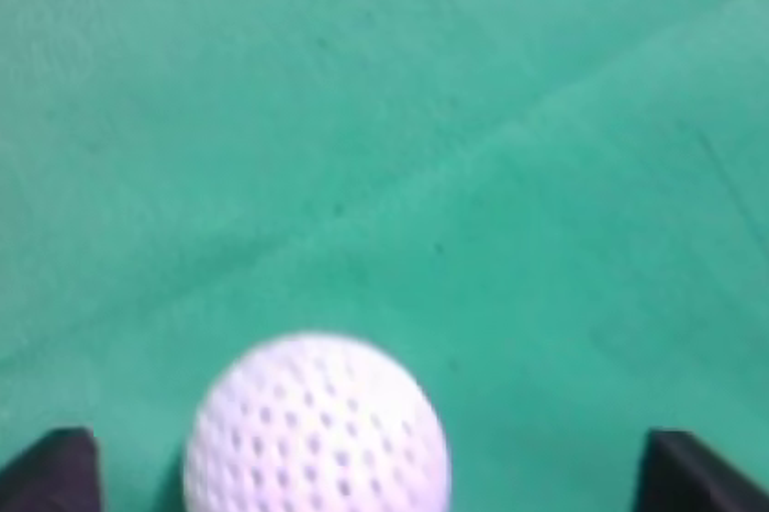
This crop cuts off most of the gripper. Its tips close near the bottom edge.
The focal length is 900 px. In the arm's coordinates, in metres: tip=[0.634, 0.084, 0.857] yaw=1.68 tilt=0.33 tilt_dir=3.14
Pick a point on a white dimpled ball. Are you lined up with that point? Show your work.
White dimpled ball: at (314, 468)
Where the gripper would land: (373, 489)
Gap right in the picture ≈ -0.009 m
Gap up in the picture ≈ 0.003 m
Picture right, in the arm's axes = (cos(yaw), sin(yaw)) = (cos(1.68), sin(1.68)) = (-0.109, 0.994)
Picture up, in the arm's axes = (-sin(yaw), cos(yaw)) = (-0.994, -0.109)
Move = gap right · picture right + gap up · picture up = -0.009 · (-0.109, 0.994) + 0.003 · (-0.994, -0.109) = (-0.002, -0.009) m
Target = tip + move = (0.634, 0.084) + (-0.002, -0.009) = (0.632, 0.075) m
Length of the move = √((-0.002)² + (-0.009)²) = 0.009 m
Lined up (within 0.02 m)? 0.009 < 0.02, so yes
